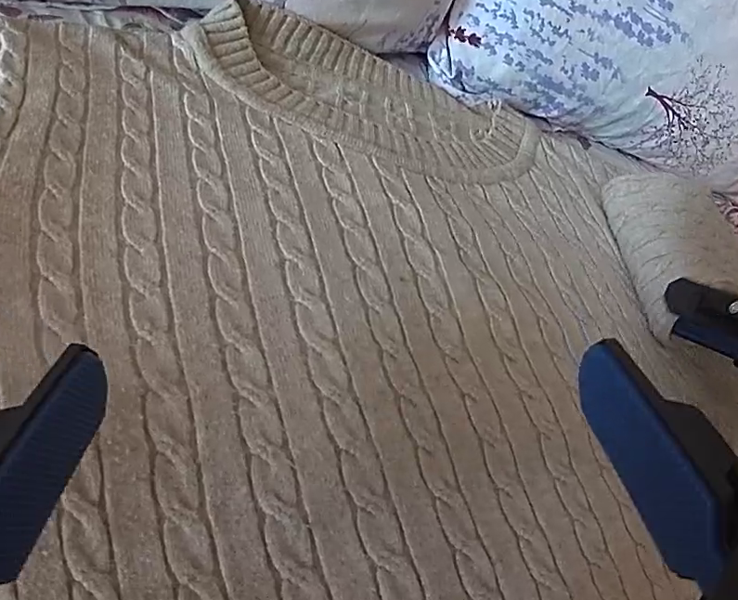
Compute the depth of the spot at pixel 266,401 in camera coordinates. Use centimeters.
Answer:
approximately 16.8 cm
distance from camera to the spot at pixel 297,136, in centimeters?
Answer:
approximately 25.1 cm
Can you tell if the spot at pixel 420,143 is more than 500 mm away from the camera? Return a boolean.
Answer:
false
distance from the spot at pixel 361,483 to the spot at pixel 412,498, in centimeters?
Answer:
approximately 1.7 cm
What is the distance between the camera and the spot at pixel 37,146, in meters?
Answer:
approximately 0.173 m
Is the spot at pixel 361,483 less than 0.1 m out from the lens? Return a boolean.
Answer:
false
